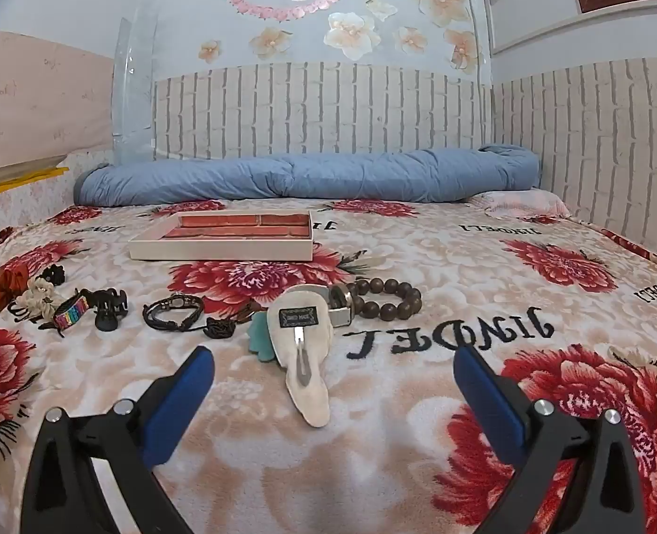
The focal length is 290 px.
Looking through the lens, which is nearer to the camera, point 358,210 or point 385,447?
point 385,447

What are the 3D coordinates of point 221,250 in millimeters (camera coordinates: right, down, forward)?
(-171, -25, 441)

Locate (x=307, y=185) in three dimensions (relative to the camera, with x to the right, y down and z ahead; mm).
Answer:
(-72, -279, 970)

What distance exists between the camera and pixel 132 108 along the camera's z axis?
1149 millimetres

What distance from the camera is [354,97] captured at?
124.9cm

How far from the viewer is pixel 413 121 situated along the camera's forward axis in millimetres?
1303

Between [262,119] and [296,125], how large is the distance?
0.175 metres

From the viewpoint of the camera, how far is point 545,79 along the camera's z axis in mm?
787

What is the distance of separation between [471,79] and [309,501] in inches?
69.67

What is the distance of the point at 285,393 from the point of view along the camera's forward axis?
0.653ft

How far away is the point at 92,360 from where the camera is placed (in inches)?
7.92

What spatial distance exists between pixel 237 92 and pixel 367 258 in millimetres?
1228

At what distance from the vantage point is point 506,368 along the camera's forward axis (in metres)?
0.211

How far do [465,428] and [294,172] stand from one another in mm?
952

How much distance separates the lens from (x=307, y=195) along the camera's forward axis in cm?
98.4

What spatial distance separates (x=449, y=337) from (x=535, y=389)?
10.6 cm

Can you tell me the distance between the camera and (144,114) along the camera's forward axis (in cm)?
118.1

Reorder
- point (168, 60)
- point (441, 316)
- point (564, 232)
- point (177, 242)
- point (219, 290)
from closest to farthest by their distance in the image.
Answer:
point (441, 316), point (219, 290), point (177, 242), point (564, 232), point (168, 60)

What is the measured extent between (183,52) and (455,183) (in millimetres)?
1491

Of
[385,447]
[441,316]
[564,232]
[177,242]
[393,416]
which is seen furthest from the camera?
[564,232]

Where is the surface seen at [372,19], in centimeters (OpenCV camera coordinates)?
(22.2, -127.6, 107.3)

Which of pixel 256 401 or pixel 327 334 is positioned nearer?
pixel 256 401

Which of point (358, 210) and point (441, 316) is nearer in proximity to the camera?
point (441, 316)
